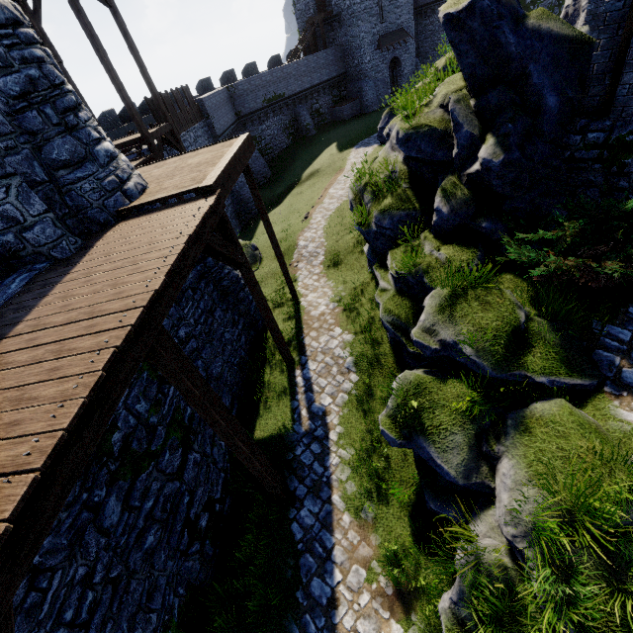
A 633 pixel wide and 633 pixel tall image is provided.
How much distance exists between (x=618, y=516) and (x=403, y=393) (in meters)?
3.18

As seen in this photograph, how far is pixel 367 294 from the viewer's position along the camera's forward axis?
11539 mm

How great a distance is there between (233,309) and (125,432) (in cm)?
558

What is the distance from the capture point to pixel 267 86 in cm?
3167

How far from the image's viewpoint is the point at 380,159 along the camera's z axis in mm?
11812

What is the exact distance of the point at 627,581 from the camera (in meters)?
3.68

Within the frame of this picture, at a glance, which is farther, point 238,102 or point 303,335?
point 238,102

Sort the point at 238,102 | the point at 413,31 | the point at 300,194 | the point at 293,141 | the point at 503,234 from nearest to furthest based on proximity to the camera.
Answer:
1. the point at 503,234
2. the point at 300,194
3. the point at 238,102
4. the point at 293,141
5. the point at 413,31

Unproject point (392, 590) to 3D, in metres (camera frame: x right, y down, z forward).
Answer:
(1.37, 4.97, 5.73)

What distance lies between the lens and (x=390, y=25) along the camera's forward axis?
118 ft

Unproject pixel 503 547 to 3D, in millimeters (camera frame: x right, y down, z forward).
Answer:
(2792, 3440, 4715)

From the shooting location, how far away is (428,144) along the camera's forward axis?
856 cm

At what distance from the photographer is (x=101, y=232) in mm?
6688

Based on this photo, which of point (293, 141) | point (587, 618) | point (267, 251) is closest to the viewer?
point (587, 618)

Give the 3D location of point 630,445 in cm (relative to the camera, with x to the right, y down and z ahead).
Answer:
(441, 181, 445)

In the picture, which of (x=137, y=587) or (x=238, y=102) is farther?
(x=238, y=102)

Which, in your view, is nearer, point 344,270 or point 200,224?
point 200,224

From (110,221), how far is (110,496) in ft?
17.9

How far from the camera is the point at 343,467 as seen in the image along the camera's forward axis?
7602 mm

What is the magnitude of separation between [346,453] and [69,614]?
5.45m

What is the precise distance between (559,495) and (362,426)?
4.52 metres

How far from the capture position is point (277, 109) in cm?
3369

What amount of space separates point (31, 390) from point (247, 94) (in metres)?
35.5
